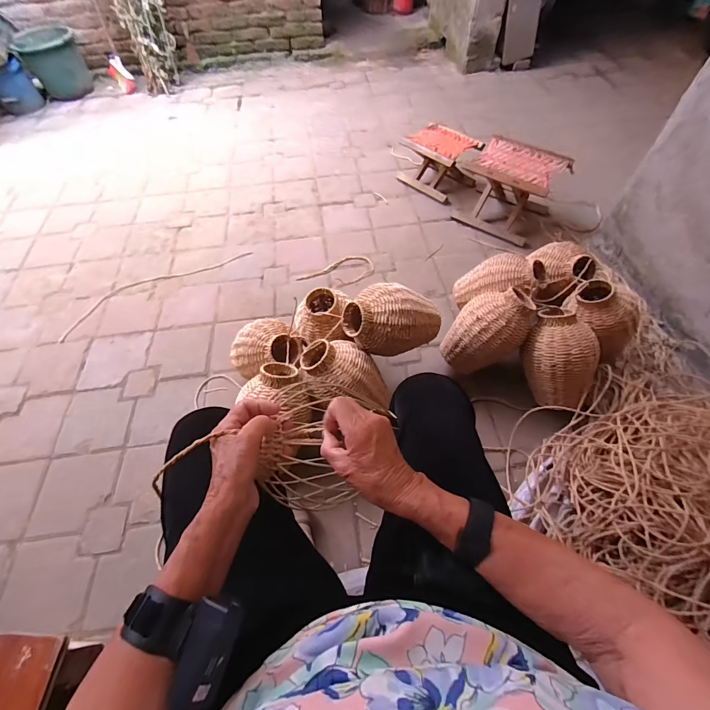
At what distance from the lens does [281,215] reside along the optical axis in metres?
1.536

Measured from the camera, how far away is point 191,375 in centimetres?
106.4

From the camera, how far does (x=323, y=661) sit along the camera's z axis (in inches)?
10.28

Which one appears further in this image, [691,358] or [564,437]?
[691,358]

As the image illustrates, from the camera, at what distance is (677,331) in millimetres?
1159

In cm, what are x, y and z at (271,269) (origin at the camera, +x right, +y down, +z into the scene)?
(-32.4, -33.2, 134.5)

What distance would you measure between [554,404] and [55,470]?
4.448ft

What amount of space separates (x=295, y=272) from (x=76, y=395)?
2.665ft

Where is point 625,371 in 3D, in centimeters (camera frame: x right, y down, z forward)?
(80.9, 5.0, 103.6)

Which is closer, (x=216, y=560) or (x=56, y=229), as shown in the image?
(x=216, y=560)

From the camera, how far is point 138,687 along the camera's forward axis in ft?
0.830

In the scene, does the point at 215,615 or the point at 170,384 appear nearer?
the point at 215,615

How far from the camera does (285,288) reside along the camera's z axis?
4.261 ft

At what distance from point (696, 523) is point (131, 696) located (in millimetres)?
883

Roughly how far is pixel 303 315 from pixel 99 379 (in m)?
0.711

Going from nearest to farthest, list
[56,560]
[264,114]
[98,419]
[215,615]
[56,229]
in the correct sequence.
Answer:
[215,615], [56,560], [98,419], [56,229], [264,114]

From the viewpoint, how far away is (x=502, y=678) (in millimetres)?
240

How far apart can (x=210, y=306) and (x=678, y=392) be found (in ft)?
5.144

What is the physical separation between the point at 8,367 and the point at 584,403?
5.743 feet

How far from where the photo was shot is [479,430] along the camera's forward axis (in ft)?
3.180

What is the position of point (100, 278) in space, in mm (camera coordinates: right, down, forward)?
(-985, -295, 1339)

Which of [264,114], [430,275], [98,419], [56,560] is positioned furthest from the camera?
[264,114]

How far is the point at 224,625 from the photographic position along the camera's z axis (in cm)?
26.2
